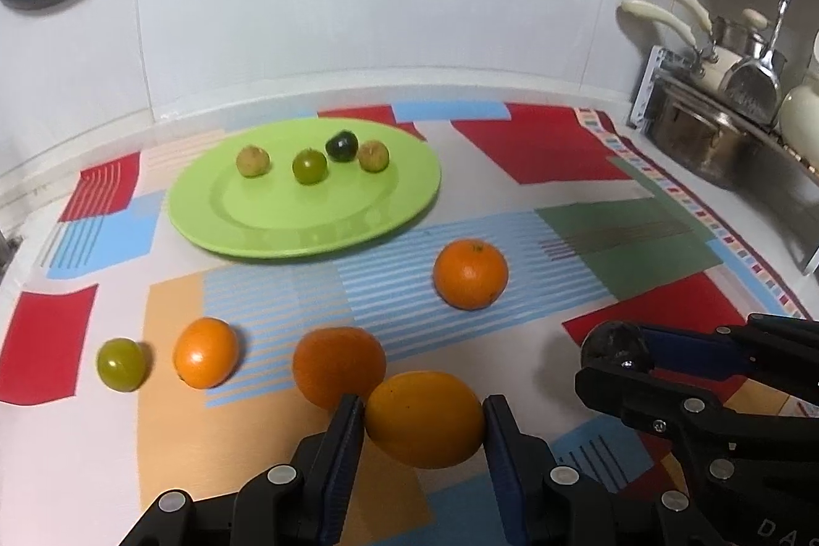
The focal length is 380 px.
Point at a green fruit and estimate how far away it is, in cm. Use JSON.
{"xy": [120, 363], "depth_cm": 14.5}
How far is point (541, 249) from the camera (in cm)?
26.4
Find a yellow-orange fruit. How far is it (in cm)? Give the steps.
Pixel: (424, 420)
Endpoints: (424, 370), (424, 469)
Size in pixels = 469 − 370 = 99 px
True size ≈ 3.1 cm
Distance from the camera = focal length × true size ÷ size in pixels = 380 × 3.1 ÷ 99 = 11.9 cm
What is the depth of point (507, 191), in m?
0.32
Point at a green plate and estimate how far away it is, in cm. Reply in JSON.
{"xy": [304, 235], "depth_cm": 23.2}
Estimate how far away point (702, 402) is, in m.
0.09
